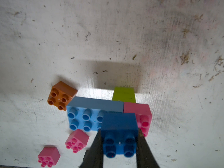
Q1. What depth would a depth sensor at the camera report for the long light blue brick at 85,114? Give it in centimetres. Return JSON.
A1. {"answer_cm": 10.7}

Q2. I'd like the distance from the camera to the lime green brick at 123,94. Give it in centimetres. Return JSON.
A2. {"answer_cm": 13.6}

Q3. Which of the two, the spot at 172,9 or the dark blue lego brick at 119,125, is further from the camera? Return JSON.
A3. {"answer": "spot at 172,9"}

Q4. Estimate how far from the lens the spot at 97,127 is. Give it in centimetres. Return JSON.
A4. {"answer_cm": 11.1}

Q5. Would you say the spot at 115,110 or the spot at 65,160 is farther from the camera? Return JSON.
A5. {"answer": "spot at 65,160"}

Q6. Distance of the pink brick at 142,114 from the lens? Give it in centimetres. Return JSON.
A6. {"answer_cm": 9.5}

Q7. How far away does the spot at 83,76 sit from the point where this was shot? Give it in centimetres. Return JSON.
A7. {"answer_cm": 15.7}

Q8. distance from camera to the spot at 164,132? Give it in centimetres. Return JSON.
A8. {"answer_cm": 18.3}

